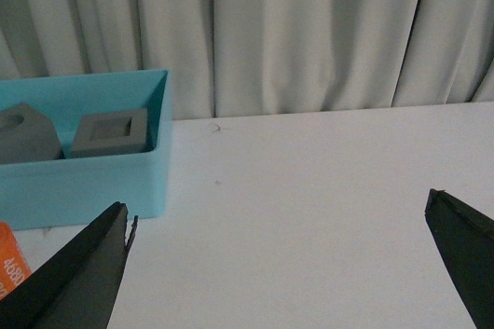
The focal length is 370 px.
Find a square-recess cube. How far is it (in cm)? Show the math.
Position in the image: (104, 133)
Edge pixels: (75, 136), (146, 129)
Size in the image = √((146 - 75)² + (136 - 129)²) = 71 px
True size ≈ 8.9 cm
Distance from the camera = focal length × true size / size in the image = 370 × 8.9 / 71 = 46.4 cm
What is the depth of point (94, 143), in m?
0.448
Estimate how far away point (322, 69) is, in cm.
64.0
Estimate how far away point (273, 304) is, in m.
0.357
